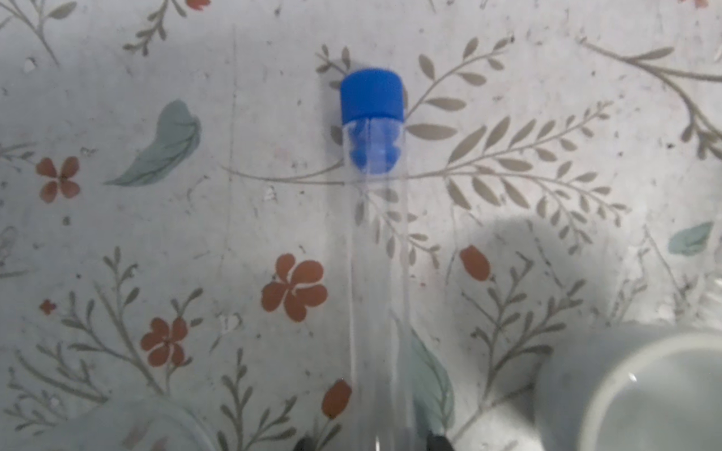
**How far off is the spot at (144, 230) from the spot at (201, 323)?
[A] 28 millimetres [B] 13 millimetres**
[A]

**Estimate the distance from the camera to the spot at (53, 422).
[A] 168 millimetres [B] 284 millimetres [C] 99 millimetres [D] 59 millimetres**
[C]

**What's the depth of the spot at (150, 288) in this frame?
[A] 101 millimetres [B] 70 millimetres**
[A]

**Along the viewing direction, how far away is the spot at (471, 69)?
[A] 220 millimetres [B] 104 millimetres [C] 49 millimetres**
[B]

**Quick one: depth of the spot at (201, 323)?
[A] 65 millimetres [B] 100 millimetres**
[B]

